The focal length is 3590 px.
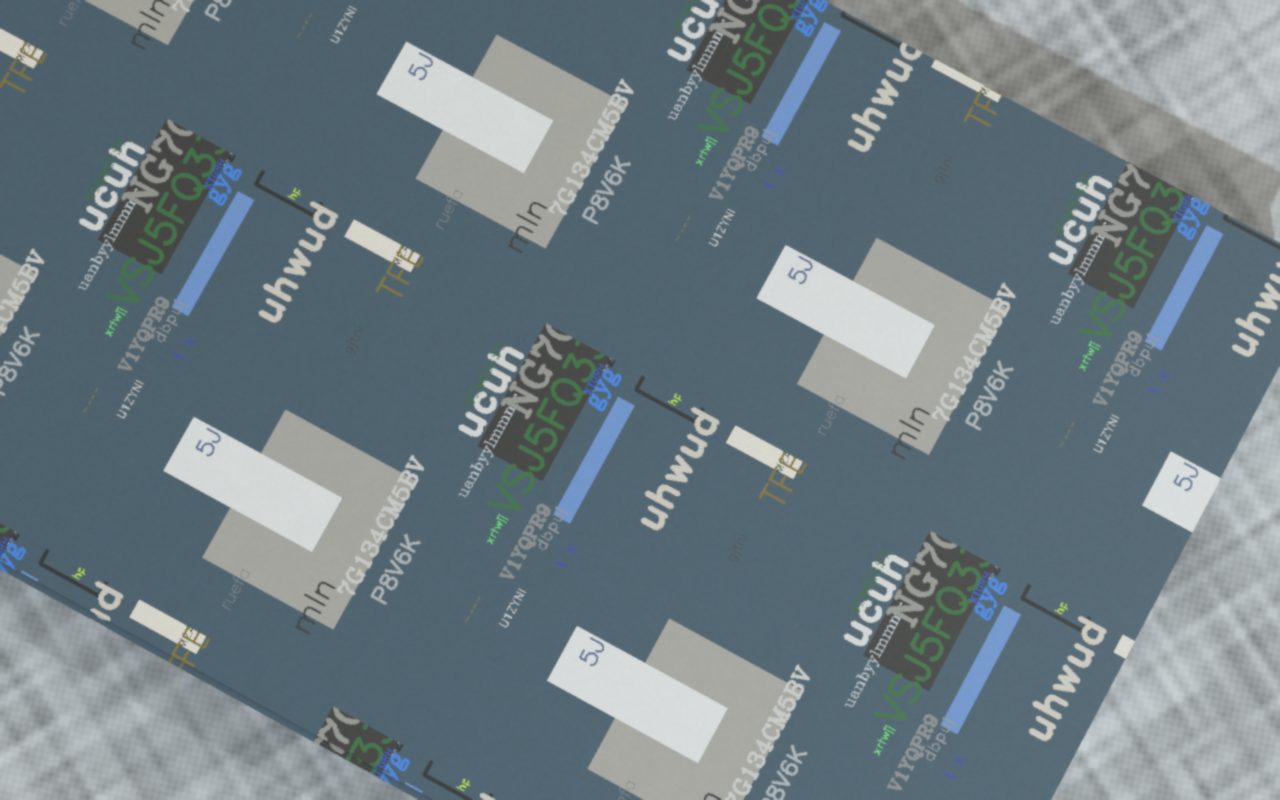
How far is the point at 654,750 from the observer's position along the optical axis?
0.473 m

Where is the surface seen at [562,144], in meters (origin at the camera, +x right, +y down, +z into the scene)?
(-0.010, -0.034, 0.484)

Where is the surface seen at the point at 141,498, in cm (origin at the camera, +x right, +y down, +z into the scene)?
(-6.6, 1.3, 47.8)

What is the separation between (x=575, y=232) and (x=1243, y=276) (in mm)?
90

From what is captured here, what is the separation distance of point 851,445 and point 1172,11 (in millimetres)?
83

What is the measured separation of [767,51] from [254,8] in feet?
0.229

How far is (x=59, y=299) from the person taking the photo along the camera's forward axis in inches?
18.94

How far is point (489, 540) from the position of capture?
0.477 meters

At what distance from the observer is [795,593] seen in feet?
1.562

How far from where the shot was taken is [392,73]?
1.592 feet

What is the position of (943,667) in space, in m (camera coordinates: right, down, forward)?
(0.040, 0.035, 0.475)

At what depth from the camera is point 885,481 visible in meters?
0.478

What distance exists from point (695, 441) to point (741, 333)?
0.016m

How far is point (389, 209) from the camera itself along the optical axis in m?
0.483

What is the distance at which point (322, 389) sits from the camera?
1.574ft

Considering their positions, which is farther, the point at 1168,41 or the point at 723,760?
the point at 1168,41

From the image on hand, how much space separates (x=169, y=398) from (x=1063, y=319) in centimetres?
12.0

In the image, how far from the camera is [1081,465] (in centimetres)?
47.8

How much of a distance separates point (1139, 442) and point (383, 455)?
101 millimetres
